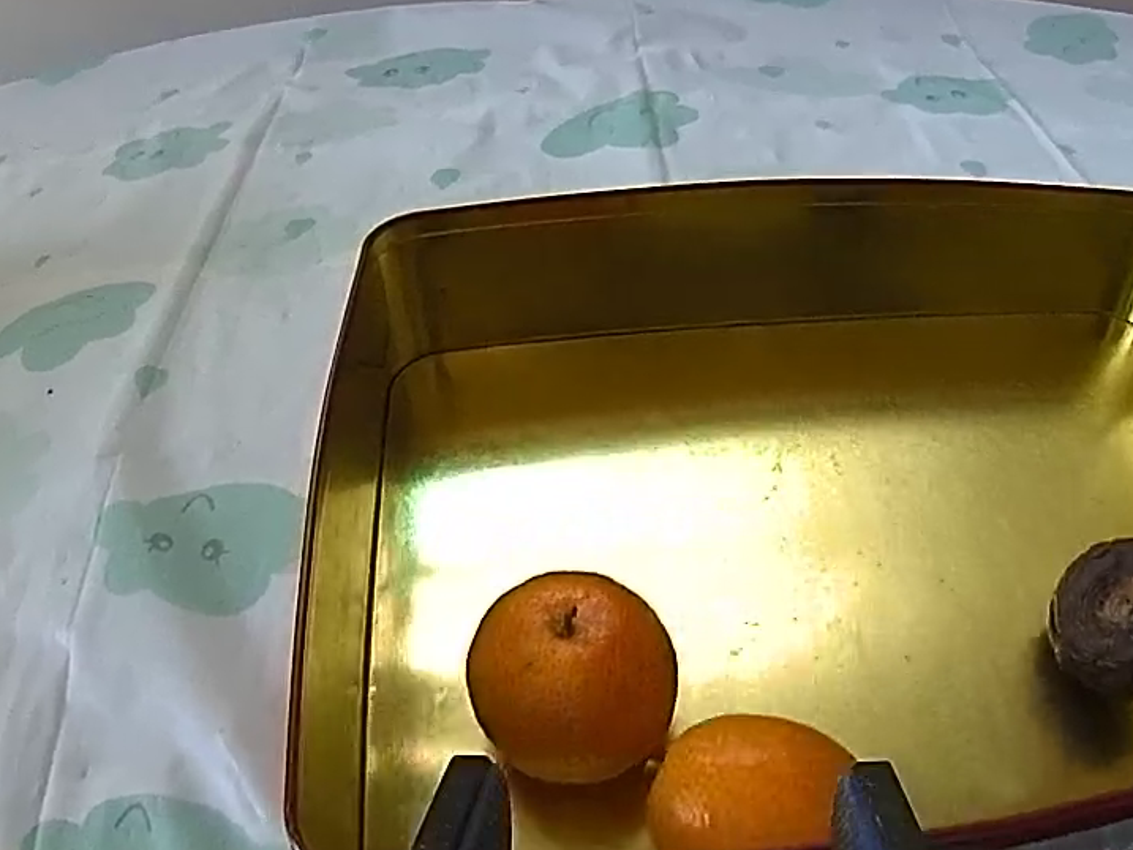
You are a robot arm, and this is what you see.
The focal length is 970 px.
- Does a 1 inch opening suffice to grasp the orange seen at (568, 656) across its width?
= no
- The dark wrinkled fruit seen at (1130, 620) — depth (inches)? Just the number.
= 7.5
